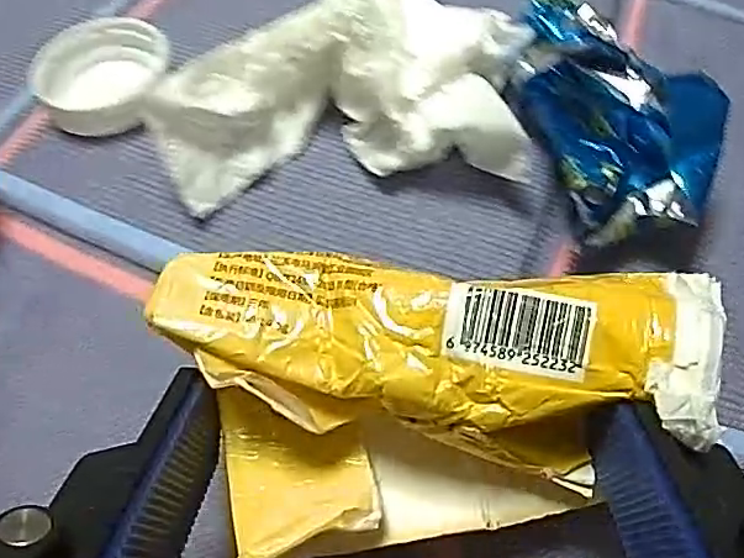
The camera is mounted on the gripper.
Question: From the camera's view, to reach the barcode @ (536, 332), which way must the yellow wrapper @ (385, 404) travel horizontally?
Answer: right

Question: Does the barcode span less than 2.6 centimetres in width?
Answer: yes

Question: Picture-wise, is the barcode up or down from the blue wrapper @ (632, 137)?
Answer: down

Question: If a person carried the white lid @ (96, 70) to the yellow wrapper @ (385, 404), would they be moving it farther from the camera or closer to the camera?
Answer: closer

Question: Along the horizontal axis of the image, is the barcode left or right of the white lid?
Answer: right

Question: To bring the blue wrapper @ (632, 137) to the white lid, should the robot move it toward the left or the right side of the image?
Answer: left

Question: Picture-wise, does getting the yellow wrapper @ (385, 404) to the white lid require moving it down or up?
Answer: up

